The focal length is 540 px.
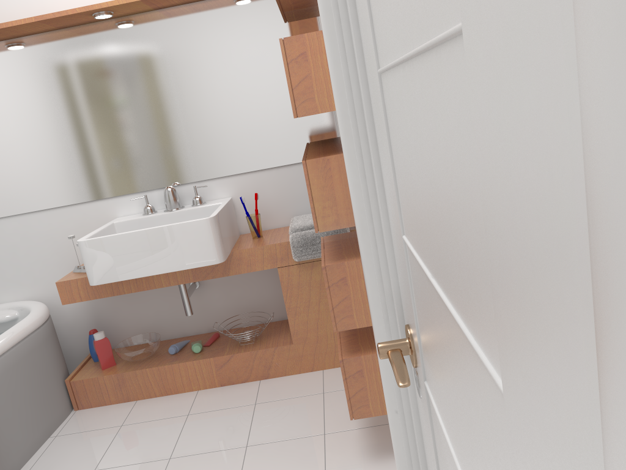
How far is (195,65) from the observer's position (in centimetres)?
280

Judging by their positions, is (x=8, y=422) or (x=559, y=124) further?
(x=8, y=422)

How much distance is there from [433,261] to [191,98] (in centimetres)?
256

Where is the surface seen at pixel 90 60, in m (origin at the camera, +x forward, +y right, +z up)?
(2.80, -1.15, 0.90)

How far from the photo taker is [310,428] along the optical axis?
2328mm

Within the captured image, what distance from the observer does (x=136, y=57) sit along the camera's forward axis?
2794 mm

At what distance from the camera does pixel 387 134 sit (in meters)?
0.67

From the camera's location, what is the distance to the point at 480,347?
37cm

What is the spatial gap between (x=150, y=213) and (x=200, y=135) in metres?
0.49

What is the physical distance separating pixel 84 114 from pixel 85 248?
81 cm

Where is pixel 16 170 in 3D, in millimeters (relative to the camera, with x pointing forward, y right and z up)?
(2934, -1606, 349)

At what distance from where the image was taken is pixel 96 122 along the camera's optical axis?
2.87m

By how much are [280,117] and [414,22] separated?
8.24 feet

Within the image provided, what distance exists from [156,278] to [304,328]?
0.78 m

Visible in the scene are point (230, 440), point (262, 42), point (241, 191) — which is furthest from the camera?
point (241, 191)

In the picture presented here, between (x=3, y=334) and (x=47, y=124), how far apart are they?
3.63 feet

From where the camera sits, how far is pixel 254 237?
2.84 m

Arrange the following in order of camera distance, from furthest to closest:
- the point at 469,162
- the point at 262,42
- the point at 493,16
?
1. the point at 262,42
2. the point at 469,162
3. the point at 493,16

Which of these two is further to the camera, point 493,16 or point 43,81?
point 43,81

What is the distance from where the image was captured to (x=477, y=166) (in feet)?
0.99

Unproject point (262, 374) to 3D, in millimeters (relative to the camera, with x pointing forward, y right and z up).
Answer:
(2824, -263, -728)

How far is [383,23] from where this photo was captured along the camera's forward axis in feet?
1.83

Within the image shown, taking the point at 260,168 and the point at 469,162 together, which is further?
the point at 260,168
